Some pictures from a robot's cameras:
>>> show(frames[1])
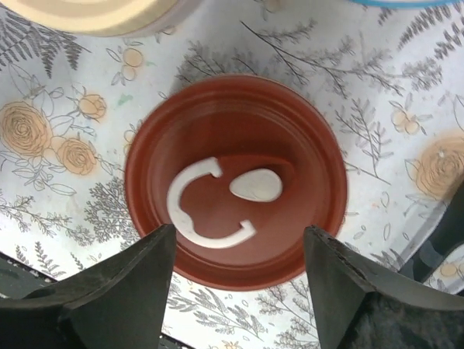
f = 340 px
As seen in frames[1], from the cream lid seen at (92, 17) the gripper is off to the right.
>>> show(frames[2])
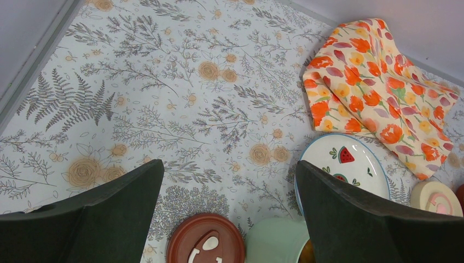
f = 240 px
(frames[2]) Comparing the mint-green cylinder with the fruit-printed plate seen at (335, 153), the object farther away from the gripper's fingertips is the fruit-printed plate.
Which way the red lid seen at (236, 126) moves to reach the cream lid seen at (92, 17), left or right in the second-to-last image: left.
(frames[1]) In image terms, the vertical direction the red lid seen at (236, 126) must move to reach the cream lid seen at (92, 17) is up.
